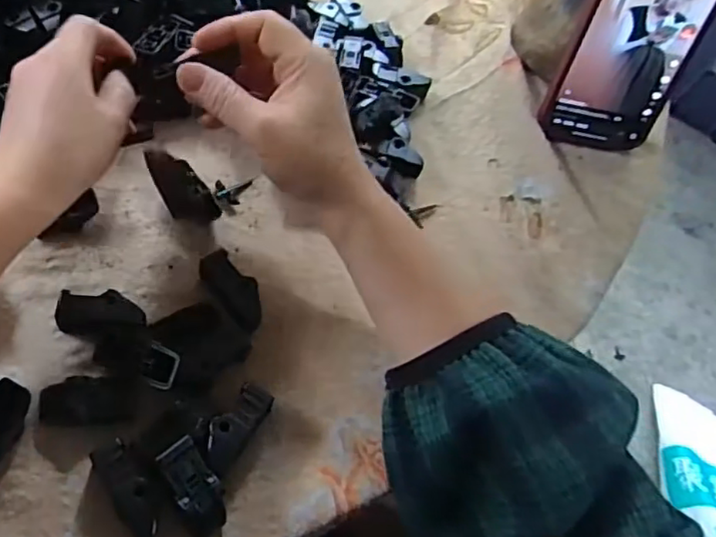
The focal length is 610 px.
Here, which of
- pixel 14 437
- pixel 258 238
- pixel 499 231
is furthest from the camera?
pixel 499 231

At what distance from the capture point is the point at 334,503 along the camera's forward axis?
1.068ft

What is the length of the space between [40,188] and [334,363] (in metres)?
0.190

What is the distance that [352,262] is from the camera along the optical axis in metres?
0.332

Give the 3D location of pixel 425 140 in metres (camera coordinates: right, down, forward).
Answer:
(0.045, -0.095, 0.468)

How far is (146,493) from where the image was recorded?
28.1cm

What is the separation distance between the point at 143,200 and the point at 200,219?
4.2cm

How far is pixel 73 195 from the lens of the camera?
0.281 m

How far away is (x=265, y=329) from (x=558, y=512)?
0.166 meters

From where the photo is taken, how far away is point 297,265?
38.7cm

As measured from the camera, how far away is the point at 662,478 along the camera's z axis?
1.288m

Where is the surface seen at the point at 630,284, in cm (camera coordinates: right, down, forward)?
(58.7, 2.9, 156.6)

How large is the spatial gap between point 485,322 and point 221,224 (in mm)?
166

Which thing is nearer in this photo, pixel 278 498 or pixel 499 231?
pixel 278 498

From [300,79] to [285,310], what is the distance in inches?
5.42

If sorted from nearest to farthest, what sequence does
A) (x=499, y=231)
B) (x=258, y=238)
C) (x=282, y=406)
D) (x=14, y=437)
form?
(x=14, y=437) → (x=282, y=406) → (x=258, y=238) → (x=499, y=231)

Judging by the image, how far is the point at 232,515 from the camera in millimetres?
307

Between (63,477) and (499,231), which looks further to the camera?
(499,231)

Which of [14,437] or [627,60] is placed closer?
[14,437]

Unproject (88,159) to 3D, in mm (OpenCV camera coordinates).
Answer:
(-134, -54, 281)

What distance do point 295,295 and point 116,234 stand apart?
4.64 inches

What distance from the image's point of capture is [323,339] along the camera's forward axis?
36.9cm

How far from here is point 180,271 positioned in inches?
14.29
